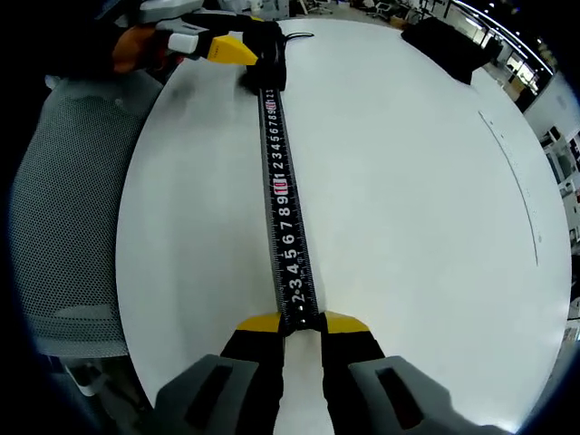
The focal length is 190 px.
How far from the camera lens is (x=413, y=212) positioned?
142 mm

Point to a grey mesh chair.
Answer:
(72, 208)

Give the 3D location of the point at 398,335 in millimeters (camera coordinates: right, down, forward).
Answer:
(78, 88, 115)

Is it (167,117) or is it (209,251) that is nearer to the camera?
(209,251)

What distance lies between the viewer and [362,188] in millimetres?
149

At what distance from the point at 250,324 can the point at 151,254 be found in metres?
0.125

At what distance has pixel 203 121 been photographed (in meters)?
0.180

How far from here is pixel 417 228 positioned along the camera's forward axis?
0.138m

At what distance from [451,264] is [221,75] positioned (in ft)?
1.218

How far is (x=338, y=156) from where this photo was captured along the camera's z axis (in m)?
0.158

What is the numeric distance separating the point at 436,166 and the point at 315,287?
168 millimetres

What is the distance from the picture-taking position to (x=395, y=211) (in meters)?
0.142

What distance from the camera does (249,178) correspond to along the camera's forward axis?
15.4 cm

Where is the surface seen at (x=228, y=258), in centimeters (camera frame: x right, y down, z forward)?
(-5.2, 2.7, 13.7)

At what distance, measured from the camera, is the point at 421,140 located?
164 millimetres

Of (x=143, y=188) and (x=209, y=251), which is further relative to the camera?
(x=143, y=188)

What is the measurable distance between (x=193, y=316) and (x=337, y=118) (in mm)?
224

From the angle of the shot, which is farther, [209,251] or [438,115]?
[438,115]
